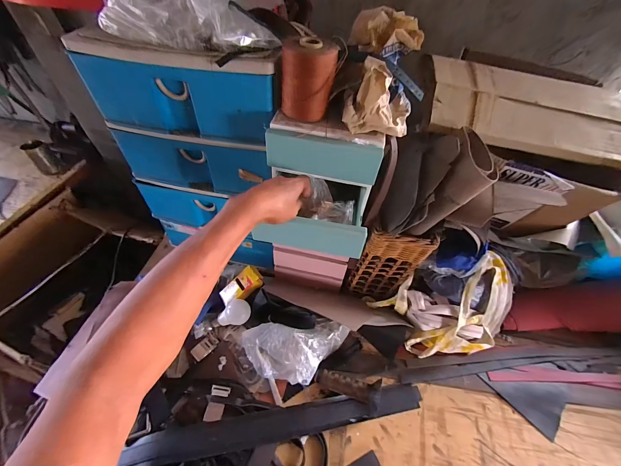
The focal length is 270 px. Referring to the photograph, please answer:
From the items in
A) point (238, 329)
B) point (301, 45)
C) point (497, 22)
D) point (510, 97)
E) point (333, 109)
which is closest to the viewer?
point (301, 45)

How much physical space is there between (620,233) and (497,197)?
1.722 ft

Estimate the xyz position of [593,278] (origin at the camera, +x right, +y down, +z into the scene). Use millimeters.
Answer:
(808, 130, 778)

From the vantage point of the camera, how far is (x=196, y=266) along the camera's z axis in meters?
0.281

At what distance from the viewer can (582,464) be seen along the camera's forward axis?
1.883 feet

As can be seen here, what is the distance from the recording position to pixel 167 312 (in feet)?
0.856

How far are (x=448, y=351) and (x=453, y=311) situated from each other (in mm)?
107

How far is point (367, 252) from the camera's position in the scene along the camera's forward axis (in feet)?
1.944

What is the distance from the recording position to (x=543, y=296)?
0.828 metres

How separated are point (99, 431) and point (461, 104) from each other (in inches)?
26.87

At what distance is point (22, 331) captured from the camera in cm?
94.0

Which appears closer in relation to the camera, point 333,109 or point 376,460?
point 333,109

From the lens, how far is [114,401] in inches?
8.85

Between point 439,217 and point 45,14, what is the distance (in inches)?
49.52

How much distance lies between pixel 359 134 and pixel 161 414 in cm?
66.1

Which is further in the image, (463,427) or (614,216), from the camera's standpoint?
(614,216)

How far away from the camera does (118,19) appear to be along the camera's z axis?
0.435m

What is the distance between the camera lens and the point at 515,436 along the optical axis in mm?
593

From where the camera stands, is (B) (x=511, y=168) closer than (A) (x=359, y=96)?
No

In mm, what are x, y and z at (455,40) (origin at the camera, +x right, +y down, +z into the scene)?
(426, -566, 800)

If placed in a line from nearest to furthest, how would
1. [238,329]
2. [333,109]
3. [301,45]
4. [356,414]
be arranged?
[301,45] → [333,109] → [356,414] → [238,329]

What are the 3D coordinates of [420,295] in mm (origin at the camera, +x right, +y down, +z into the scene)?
(243, 138, 601)

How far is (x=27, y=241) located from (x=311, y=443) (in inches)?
48.10
